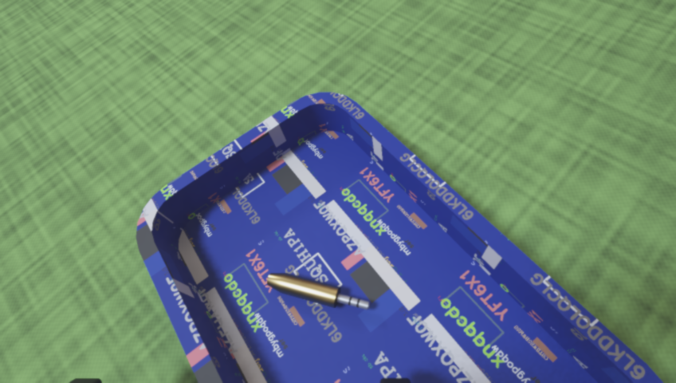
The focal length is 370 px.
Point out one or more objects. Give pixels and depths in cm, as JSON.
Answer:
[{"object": "plug", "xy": [312, 290], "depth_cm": 15.4}, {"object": "tray", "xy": [367, 244], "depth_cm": 16.9}]

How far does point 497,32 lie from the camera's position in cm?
22.5

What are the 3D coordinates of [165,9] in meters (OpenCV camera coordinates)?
(-0.137, -0.144, 0.292)

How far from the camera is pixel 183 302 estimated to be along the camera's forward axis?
0.480ft

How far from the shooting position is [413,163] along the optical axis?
0.160 m

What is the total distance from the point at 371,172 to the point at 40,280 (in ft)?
0.591

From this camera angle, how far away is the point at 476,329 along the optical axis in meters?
0.146

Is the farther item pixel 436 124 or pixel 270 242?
pixel 436 124

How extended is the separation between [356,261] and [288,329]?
0.135 feet

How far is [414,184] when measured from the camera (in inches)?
6.44

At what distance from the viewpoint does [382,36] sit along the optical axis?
0.239m

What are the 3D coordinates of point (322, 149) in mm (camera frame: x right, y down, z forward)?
(-8, -23, 199)

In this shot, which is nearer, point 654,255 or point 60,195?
point 654,255

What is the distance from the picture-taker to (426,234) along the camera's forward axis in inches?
6.59

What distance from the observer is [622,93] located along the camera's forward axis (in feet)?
0.625

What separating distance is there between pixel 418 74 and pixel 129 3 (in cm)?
25.1

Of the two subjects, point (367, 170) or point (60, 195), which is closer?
point (367, 170)

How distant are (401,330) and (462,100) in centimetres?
12.8
